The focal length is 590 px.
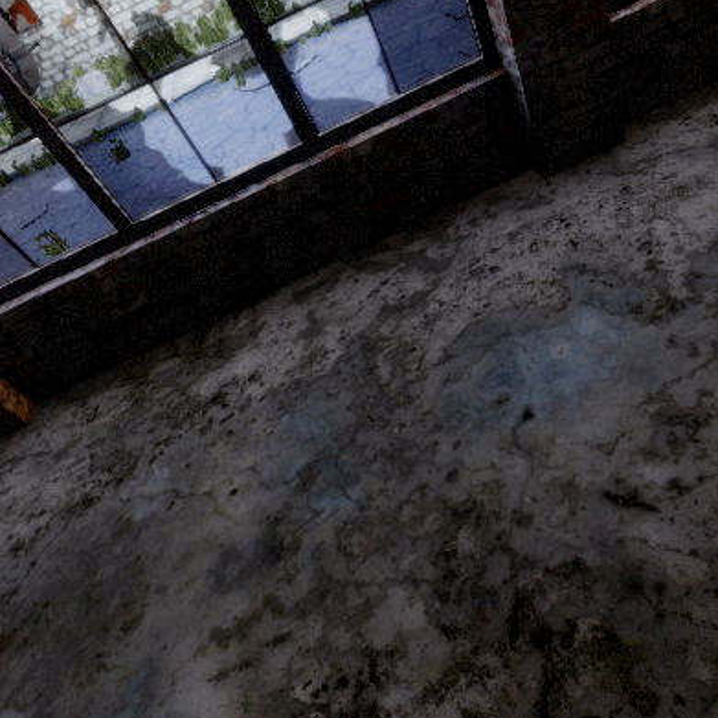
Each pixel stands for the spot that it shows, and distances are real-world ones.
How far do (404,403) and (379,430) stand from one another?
0.19 metres

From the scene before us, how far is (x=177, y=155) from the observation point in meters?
11.4

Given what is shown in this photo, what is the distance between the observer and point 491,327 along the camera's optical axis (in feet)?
10.2

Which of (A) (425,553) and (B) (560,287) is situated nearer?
(A) (425,553)

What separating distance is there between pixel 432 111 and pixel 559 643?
10.00ft

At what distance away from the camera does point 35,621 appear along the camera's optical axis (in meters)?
3.10

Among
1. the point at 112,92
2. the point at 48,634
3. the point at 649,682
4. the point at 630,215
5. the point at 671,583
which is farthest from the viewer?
the point at 112,92

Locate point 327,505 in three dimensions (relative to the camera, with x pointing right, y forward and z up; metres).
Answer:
(-0.12, 2.78, -0.68)

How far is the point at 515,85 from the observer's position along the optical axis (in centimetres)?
354

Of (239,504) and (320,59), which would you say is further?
(320,59)

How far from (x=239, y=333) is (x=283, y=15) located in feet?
49.2

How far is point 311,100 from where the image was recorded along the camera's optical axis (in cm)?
1065

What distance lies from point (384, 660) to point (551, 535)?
2.53 ft

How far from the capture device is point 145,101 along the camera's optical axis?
15344 mm

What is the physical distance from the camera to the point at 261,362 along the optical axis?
3764mm

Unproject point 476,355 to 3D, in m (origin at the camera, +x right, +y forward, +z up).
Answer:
(0.63, 3.01, 0.02)

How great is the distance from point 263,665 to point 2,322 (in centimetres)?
291

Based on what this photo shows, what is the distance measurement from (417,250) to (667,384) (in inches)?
76.6

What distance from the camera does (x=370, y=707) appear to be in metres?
2.10

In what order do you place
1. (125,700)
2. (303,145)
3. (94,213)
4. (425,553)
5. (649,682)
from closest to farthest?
(649,682) → (425,553) → (125,700) → (303,145) → (94,213)

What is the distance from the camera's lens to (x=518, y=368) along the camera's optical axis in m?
2.83

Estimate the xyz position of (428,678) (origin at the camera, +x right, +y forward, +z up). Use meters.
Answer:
(0.26, 2.07, -1.12)

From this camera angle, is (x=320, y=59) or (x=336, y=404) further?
(x=320, y=59)
